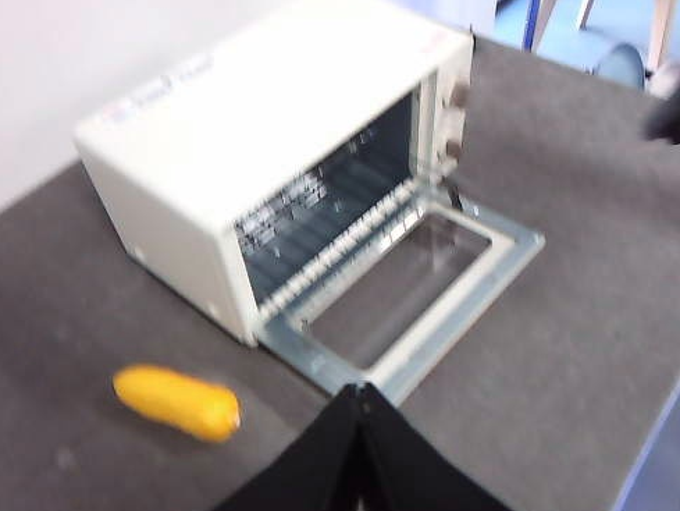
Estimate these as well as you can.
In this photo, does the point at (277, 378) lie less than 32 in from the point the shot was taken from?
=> yep
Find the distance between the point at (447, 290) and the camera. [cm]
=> About 69.3 cm from the camera.
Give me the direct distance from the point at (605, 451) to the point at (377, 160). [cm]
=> Approximately 43.0 cm.
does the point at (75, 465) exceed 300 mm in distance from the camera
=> yep
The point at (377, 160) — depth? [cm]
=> Approximately 80.6 cm.
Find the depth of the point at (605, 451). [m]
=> The point at (605, 451) sits about 0.565 m away.
